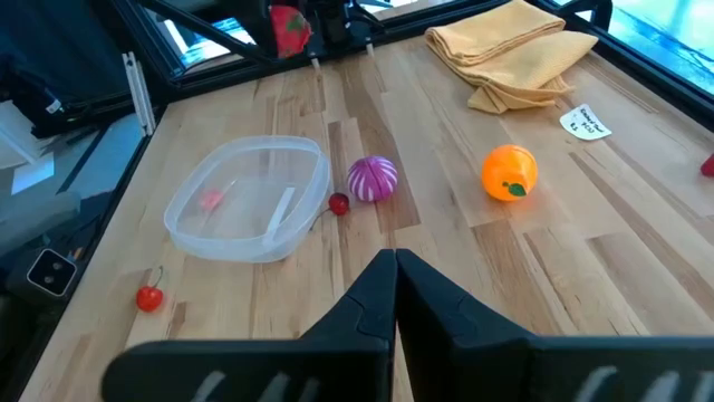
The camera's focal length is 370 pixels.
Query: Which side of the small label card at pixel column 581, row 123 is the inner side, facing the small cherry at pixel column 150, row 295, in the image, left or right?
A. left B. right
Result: A. left
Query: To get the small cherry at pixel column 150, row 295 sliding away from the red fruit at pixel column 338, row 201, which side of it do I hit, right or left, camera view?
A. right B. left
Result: A. right
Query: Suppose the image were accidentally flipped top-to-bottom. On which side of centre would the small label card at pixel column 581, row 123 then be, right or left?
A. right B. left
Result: A. right
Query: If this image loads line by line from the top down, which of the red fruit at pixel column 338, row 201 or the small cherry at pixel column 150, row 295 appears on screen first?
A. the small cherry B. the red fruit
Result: B. the red fruit
